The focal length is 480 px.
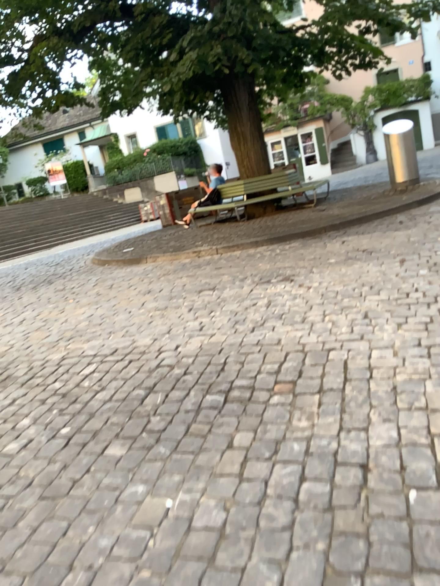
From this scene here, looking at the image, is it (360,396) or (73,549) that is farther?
(360,396)

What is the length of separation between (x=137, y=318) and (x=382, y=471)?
117 inches

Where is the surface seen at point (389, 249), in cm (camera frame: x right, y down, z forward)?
(176, -38, 495)

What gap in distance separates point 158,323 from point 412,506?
2834 millimetres

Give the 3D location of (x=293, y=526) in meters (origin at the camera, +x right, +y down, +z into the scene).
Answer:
(0.26, 0.83, 1.66)

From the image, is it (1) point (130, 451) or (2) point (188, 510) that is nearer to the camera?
(2) point (188, 510)

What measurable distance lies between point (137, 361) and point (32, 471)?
120 centimetres

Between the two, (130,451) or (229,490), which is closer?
(229,490)

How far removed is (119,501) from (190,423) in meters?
0.59

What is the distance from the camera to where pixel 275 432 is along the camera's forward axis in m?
2.23

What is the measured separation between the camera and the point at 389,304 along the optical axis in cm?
352

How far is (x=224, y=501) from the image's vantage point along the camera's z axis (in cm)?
184

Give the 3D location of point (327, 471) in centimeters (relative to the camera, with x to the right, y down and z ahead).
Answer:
(43, 73, 190)

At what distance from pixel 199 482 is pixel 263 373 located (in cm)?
100

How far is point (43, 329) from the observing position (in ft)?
15.5

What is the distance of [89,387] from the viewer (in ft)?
10.2

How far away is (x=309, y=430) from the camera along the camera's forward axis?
219cm

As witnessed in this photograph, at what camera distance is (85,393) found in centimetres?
303

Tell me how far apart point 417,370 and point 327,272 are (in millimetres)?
2233

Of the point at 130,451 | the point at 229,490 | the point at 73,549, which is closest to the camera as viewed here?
the point at 73,549

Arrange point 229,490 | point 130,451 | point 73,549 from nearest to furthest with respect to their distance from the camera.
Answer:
point 73,549, point 229,490, point 130,451

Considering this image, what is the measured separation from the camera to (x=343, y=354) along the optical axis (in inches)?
114

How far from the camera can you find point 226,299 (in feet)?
14.5
